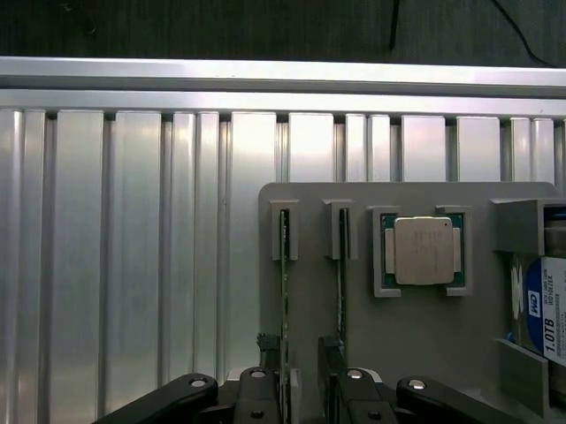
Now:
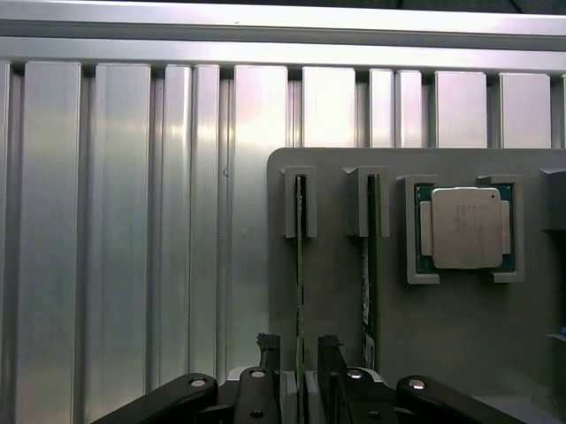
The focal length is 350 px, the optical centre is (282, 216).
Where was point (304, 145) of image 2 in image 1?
[290, 178]
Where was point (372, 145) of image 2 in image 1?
[347, 177]
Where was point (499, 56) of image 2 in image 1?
[456, 102]
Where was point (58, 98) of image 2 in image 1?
[85, 140]
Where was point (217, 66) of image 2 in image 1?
[216, 113]
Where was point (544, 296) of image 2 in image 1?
[491, 306]
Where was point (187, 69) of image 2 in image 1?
[191, 115]
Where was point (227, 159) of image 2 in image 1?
[225, 190]
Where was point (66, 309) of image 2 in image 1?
[91, 317]
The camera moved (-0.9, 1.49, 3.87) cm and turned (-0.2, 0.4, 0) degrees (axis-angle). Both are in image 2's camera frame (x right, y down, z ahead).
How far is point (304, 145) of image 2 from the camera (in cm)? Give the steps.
Match in image 1: (290, 178)
Lens distortion: small
With the camera's turn undone = (290, 178) rotated by (0.2, -0.4, 0) degrees = (288, 177)
Shift in y = 177 - 145 = 32 px
Pixels from centre = 177 - 216 = -39 px
Depth = (focal length * move down - pixels from centre * move ahead) / shift = (350 * 1.49 - (-39) * 3.87) / 32 = (521.5 - (-150.93)) / 32 = 672.43 / 32 = 21.0 cm
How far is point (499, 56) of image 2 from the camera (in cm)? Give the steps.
Match in image 1: (456, 102)
Lens distortion: small
With the camera's turn undone = (456, 102) rotated by (0.2, -0.4, 0) degrees = (453, 101)
Shift in x = 453 - 499 = -46 px
Pixels from centre = 453 - 282 = 171 px
Depth = (focal length * move right - pixels from centre * move ahead) / shift = (350 * (-0.9) - 171 * 3.87) / (-46) = (-315 - 661.77) / (-46) = -976.77 / (-46) = 21.2 cm
